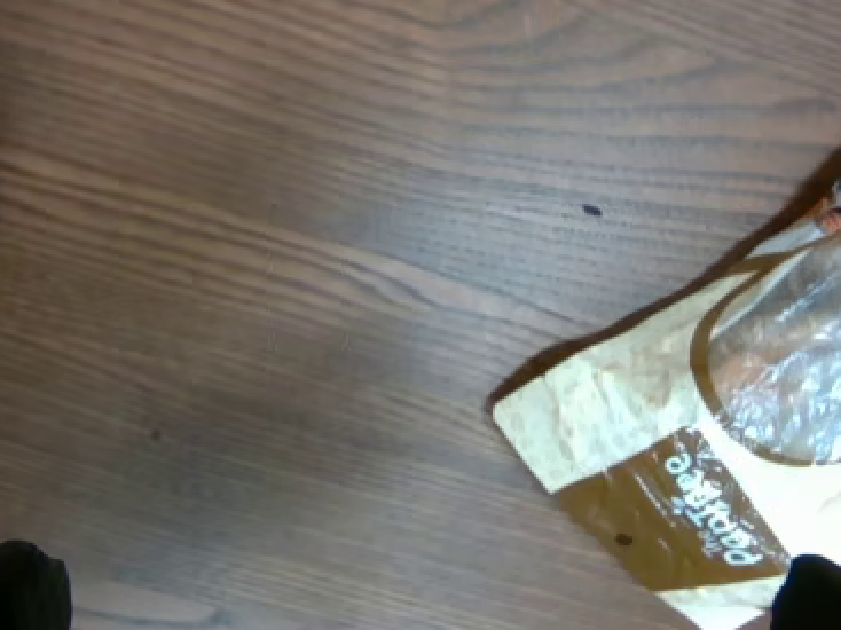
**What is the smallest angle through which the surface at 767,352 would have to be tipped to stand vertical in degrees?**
~54°

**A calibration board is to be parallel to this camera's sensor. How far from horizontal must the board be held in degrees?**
~7°

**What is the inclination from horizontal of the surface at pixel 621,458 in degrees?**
~30°

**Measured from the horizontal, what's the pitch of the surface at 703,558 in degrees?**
~40°

